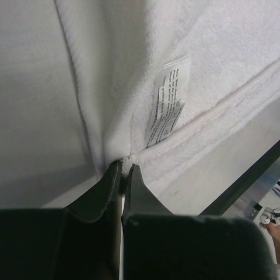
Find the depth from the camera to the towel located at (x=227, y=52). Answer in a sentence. From the viewpoint of this photo, the towel located at (x=227, y=52) is 18.6 cm away.
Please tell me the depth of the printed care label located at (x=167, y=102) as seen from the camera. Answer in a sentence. The estimated depth of the printed care label located at (x=167, y=102) from the camera is 15.5 cm.
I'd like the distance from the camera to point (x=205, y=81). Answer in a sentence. Point (x=205, y=81) is at a depth of 18.6 cm.
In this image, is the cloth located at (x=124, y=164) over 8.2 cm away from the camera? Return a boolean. True
